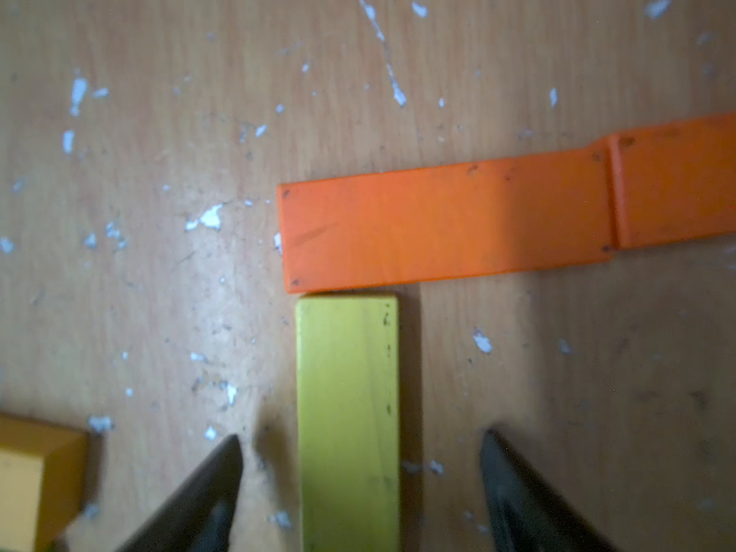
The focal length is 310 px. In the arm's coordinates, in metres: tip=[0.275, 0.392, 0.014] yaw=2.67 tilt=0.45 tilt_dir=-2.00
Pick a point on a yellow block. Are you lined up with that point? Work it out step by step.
Yellow block: at (347, 326)
Going straight down, the gripper lands at: (355, 449)
Offset right in the picture ≈ -0.002 m
Offset up in the picture ≈ 0.037 m
Picture right, in the arm's axes = (cos(yaw), sin(yaw)) = (cos(2.67), sin(2.67)) = (-0.891, 0.454)
Picture up, in the arm's axes = (-sin(yaw), cos(yaw)) = (-0.454, -0.891)
Move = offset right × picture right + offset up × picture up = -0.002 × (-0.891, 0.454) + 0.037 × (-0.454, -0.891) = (-0.015, -0.034) m
New position = tip + move = (0.275, 0.392) + (-0.015, -0.034) = (0.260, 0.358) m
Length of the move = √((-0.015)² + (-0.034)²) = 0.037 m
Lined up (within 0.02 m)? 0.037 ≥ 0.02, so no
